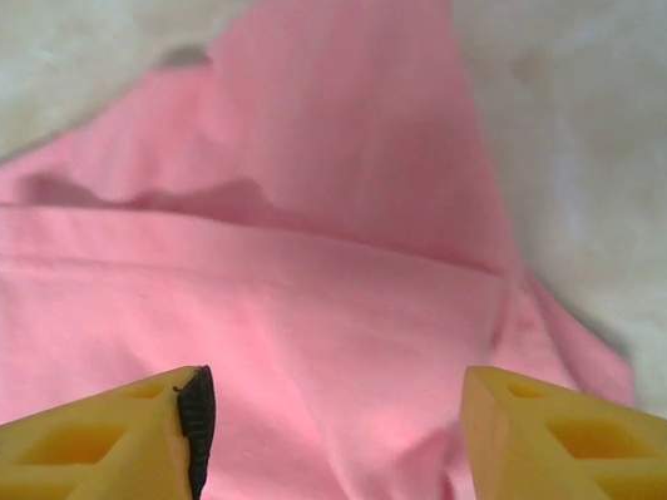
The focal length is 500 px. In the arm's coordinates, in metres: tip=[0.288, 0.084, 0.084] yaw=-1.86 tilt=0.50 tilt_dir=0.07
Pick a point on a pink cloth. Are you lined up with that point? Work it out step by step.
Pink cloth: at (278, 217)
Going straight down, the gripper lands at: (373, 318)
Gap right in the picture ≈ -0.033 m
Gap up in the picture ≈ 0.032 m
Picture right, in the arm's axes = (cos(yaw), sin(yaw)) = (cos(-1.86), sin(-1.86)) = (-0.285, -0.958)
Picture up, in the arm's axes = (-sin(yaw), cos(yaw)) = (0.958, -0.285)
Move = gap right * picture right + gap up * picture up = -0.033 * (-0.285, -0.958) + 0.032 * (0.958, -0.285) = (0.040, 0.022) m
Goal = tip + move = (0.288, 0.084) + (0.040, 0.022) = (0.328, 0.106) m
Length of the move = sqrt(0.040^2 + 0.022^2) = 0.046 m
Lined up (within 0.02 m)? 0.046 >= 0.02, so no
